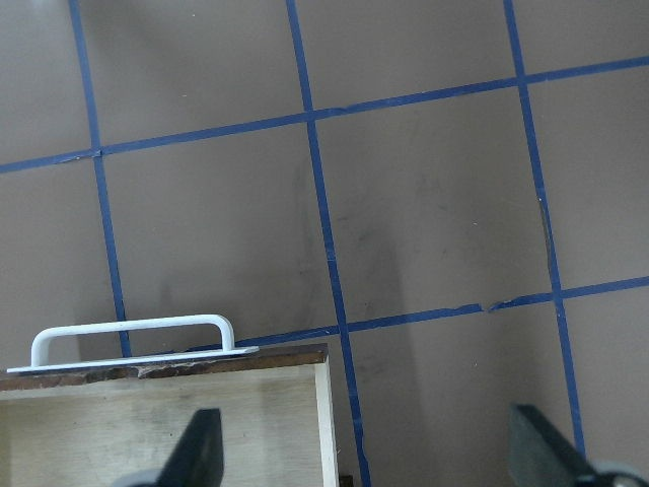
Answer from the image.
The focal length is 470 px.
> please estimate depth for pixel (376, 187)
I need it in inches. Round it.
20
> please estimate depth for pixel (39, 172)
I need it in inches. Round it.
21
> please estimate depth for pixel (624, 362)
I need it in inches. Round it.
20
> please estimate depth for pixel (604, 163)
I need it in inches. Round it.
20
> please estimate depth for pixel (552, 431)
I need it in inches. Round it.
5
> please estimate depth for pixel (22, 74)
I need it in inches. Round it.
21
